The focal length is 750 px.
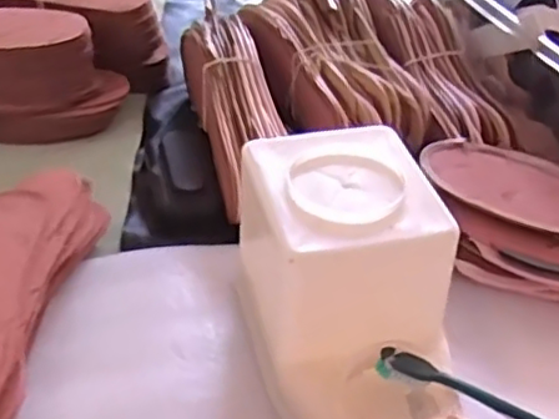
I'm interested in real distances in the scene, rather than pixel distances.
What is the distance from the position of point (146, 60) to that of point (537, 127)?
36.1 centimetres

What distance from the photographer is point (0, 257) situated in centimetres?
49.0

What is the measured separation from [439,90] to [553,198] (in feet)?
0.496

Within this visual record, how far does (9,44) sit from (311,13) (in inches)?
10.13

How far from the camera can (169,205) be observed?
0.569 meters

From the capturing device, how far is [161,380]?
439 mm

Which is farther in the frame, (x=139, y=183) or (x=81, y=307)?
(x=139, y=183)

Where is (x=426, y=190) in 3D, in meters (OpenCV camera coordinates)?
(0.082, -0.011, 0.414)

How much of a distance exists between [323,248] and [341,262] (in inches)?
0.46

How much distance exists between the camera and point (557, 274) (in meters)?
0.494

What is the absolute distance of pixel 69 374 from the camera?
449 millimetres

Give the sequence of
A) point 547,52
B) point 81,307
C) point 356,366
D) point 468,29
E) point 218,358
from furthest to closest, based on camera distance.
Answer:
1. point 468,29
2. point 547,52
3. point 81,307
4. point 218,358
5. point 356,366

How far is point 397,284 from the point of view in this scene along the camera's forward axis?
390 mm

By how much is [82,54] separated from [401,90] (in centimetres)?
26.7

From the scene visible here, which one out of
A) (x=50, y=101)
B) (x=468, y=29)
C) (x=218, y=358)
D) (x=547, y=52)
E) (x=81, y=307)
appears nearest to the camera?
(x=218, y=358)

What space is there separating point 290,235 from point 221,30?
319 millimetres

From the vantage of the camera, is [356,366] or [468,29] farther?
[468,29]

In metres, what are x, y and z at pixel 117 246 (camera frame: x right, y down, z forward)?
(-0.117, 0.027, 0.555)

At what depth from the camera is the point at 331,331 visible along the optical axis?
385mm

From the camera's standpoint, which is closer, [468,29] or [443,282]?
[443,282]

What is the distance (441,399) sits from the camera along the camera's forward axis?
0.395 meters

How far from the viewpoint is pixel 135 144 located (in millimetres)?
651

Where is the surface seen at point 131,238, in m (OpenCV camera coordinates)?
(-0.108, 0.022, 0.559)
